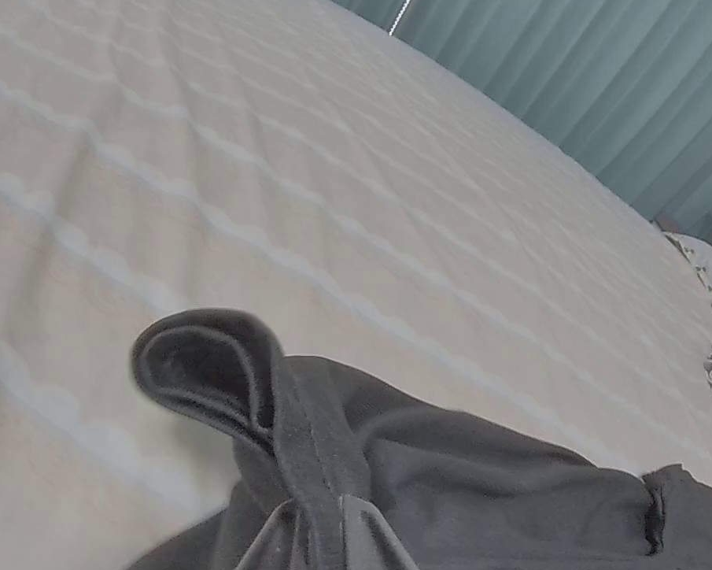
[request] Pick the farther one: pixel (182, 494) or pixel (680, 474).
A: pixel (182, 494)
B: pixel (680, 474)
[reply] B
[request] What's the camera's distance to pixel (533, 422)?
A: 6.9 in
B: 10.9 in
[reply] B
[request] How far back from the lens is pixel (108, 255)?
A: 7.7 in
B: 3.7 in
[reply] A
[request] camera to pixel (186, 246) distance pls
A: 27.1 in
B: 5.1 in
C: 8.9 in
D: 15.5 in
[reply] C
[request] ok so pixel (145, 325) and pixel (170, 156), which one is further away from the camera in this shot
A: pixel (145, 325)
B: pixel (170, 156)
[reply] B
